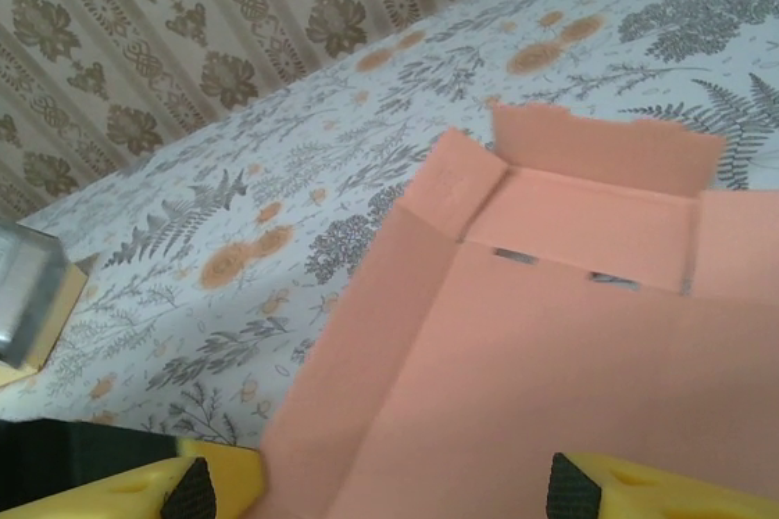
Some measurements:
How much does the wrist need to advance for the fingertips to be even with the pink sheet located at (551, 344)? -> About 0.124 m
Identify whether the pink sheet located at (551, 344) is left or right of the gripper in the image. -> Right
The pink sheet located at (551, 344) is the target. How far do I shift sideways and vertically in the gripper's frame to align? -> Right 0.074 m and down 0.051 m
